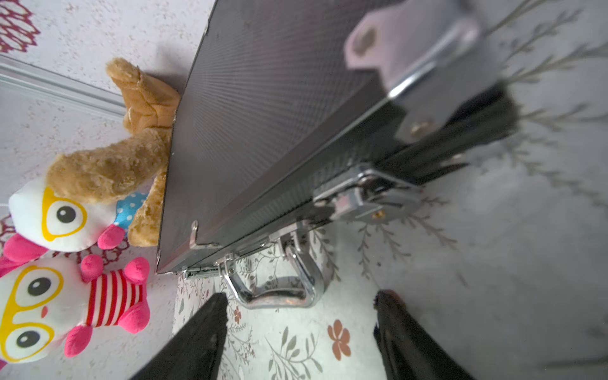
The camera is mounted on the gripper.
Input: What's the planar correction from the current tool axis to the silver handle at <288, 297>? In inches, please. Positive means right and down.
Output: (-0.4, 1.4)
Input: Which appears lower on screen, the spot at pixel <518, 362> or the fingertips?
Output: the spot at pixel <518, 362>
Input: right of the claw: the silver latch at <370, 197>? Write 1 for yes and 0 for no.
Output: 1
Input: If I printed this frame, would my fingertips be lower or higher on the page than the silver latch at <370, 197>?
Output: lower
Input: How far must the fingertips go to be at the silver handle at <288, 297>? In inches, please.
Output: 1.9
